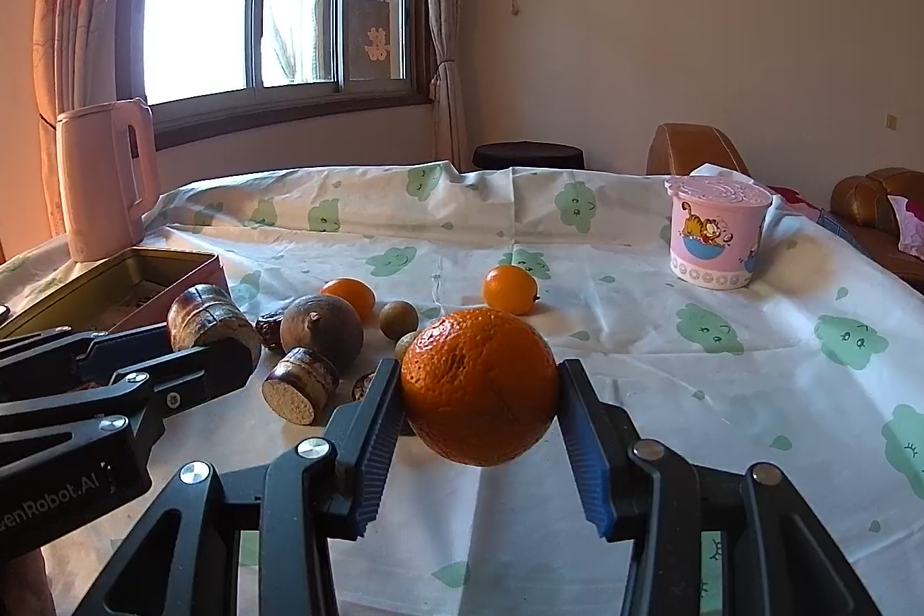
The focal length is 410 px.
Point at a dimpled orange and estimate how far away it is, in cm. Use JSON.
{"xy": [480, 384], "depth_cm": 9.9}
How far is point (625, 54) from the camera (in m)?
2.099
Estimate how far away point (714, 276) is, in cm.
31.8
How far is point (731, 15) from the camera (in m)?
1.723
